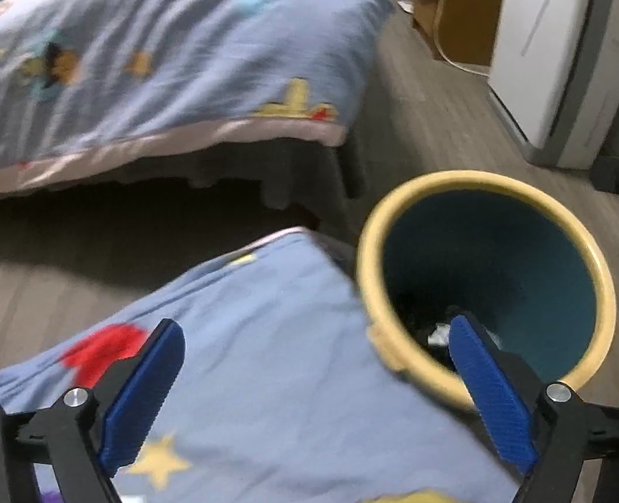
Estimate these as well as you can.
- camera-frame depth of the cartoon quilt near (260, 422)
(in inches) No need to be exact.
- About 10 in
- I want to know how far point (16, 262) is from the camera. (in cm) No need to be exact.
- About 64 cm
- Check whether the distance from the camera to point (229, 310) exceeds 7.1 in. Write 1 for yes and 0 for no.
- 1
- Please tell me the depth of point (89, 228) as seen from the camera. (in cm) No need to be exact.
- About 69 cm
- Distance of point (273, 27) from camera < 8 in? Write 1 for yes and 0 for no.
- 0
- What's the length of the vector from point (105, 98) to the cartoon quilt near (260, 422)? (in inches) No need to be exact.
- About 18 in
